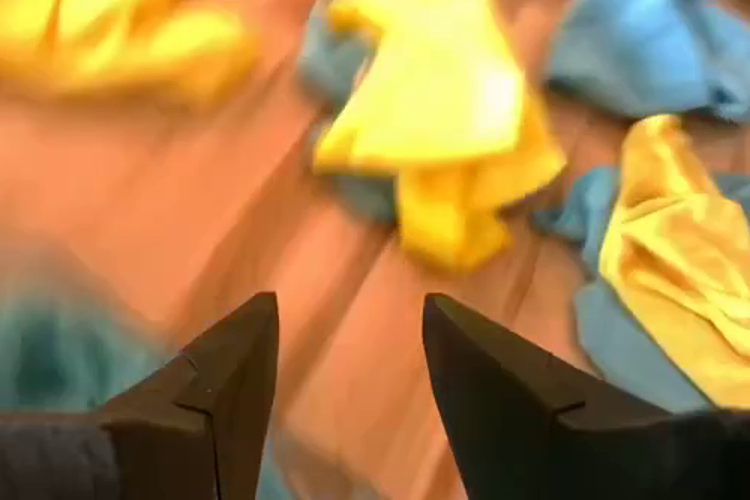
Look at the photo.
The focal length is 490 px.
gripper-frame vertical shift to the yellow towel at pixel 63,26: up: 7.4 centimetres
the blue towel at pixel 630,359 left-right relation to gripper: right
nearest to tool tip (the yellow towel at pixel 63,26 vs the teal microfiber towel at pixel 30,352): the teal microfiber towel
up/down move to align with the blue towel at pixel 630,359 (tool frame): down: 12.5 centimetres
